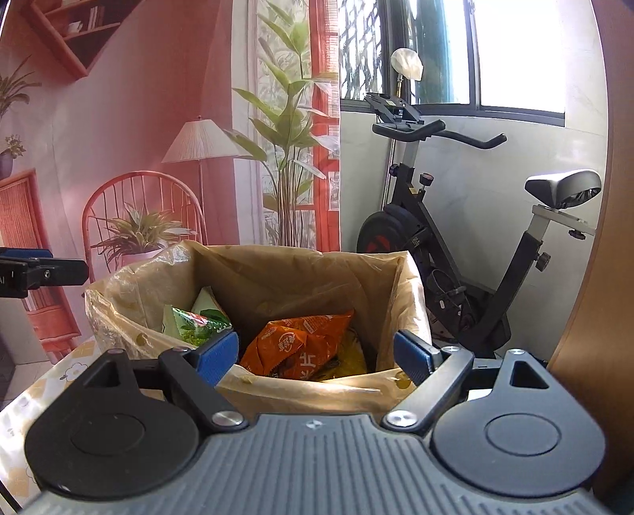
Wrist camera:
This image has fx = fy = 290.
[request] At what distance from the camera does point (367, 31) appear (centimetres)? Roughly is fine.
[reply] 133cm
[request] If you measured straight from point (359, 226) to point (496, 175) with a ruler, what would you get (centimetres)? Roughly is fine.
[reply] 76cm
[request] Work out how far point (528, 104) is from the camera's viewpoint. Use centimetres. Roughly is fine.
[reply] 87cm
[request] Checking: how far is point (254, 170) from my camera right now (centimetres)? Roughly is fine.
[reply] 90cm
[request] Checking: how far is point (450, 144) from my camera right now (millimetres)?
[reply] 1157mm
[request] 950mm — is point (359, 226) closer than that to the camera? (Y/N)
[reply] N
